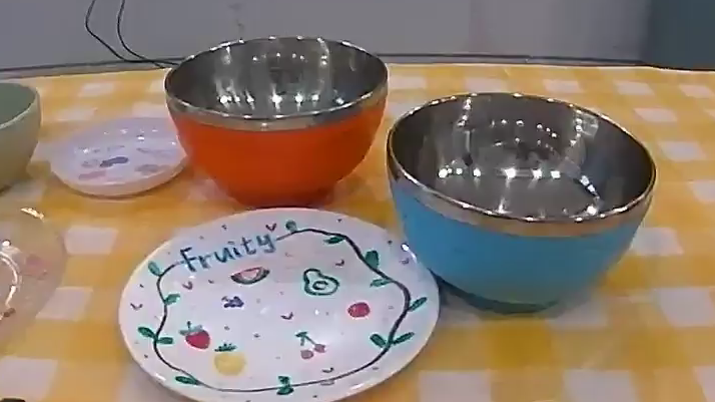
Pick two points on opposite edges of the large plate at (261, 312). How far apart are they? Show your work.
Physical span: about 14.0 cm
Edges: (119, 319), (438, 301)
Apparent span = sqrt((438 - 119)^2 + (319 - 301)^2) = 320 px
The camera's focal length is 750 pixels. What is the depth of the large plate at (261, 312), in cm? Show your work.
Distance = focal length * physical span / apparent span = 750 * 14.0 / 320 = 32.8 cm
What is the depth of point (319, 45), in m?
0.446
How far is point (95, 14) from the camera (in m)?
1.698
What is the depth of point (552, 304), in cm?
33.5
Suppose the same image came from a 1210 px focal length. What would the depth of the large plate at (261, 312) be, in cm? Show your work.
Distance = focal length * physical span / apparent span = 1210 * 14.0 / 320 = 52.9 cm
